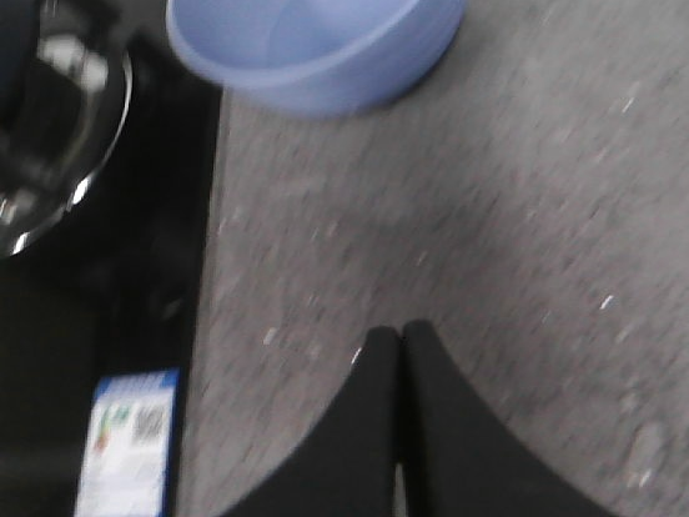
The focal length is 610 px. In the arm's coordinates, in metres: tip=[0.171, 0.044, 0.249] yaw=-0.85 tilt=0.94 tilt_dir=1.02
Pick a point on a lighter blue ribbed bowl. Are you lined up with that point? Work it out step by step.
Lighter blue ribbed bowl: at (317, 16)
Where the gripper would land if it went straight down: (539, 451)
Offset right in the image ≈ -0.089 m
Offset up in the image ≈ 0.235 m
Image right, in the arm's axes = (cos(yaw), sin(yaw)) = (cos(-0.85), sin(-0.85)) = (0.660, -0.751)
Image up, in the arm's axes = (-sin(yaw), cos(yaw)) = (0.751, 0.660)
Move = offset right × image right + offset up × image up = -0.089 × (0.660, -0.751) + 0.235 × (0.751, 0.660) = (0.118, 0.222) m
Goal = tip + move = (0.171, 0.044) + (0.118, 0.222) = (0.289, 0.266) m
Length of the move = √(0.118² + 0.222²) = 0.251 m
Lined up (within 0.02 m)? 0.251 ≥ 0.02, so no
